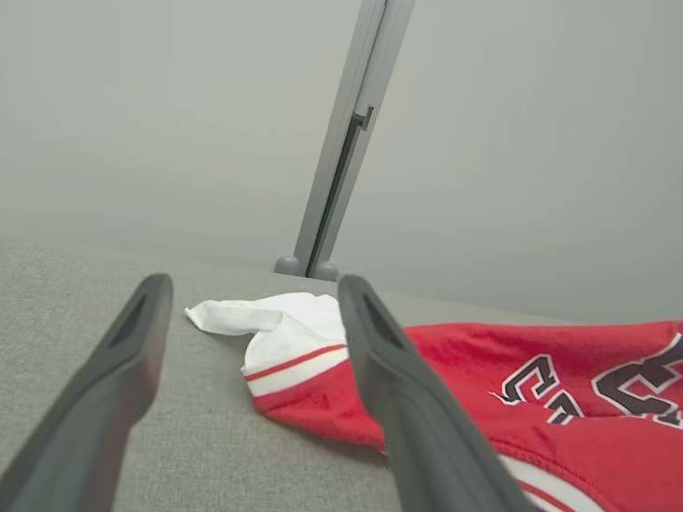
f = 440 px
Q1. Which object lies further away from the lens, point x=177, y=46 or point x=572, y=37?
A1. point x=572, y=37

Q2. Which object lies further away from the lens, point x=58, y=288 or point x=275, y=454?
A2. point x=58, y=288

Q3. Which object lies further away from the lens, point x=641, y=312 or point x=375, y=349?
A3. point x=641, y=312

Q4. Point x=528, y=352 closer than 0.2 metres to the lens?
A4. no

Q5. How far does point x=528, y=352 sit from point x=641, y=312 (meters)? Roughly is fine.
A5. 0.75 metres

Q6. how far point x=275, y=454 from point x=58, y=288
In meters, please. Roughly is fine.
A6. 0.22 metres

Q7. Length of the straight line joining point x=375, y=349 and point x=177, y=46 (meters)? Roughly is fine.
A7. 0.62 metres

